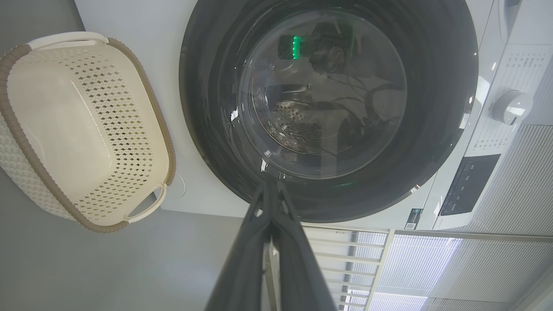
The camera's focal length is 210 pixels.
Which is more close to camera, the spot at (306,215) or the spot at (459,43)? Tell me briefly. The spot at (459,43).
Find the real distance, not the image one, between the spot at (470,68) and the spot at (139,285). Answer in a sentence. It comes to 31.4 inches.
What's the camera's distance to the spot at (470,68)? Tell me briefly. Around 10.9 inches.
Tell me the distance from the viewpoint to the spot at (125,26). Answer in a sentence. The spot at (125,26) sits about 13.8 inches away.
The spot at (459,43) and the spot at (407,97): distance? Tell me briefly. About 3.6 inches apart.
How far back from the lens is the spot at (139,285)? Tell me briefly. Approximately 20.4 inches.
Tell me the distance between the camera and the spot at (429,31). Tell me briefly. Around 10.8 inches.
